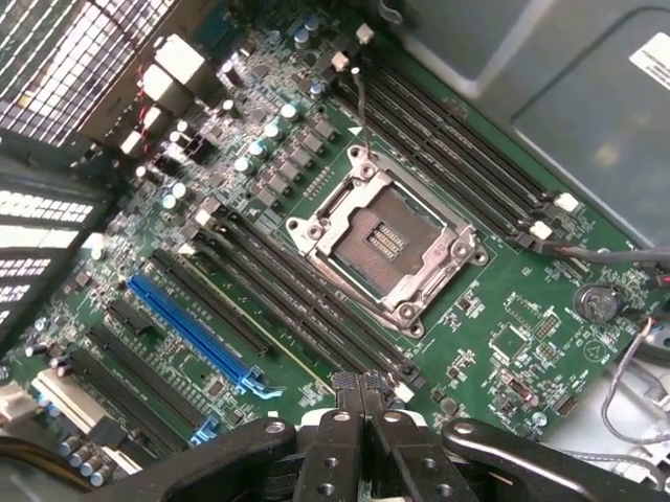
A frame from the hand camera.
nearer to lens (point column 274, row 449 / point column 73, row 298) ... Point column 274, row 449.
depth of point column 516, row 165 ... 0.23 metres.
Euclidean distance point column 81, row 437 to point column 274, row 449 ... 0.23 metres.
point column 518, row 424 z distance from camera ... 0.24 metres.
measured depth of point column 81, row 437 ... 0.26 metres.
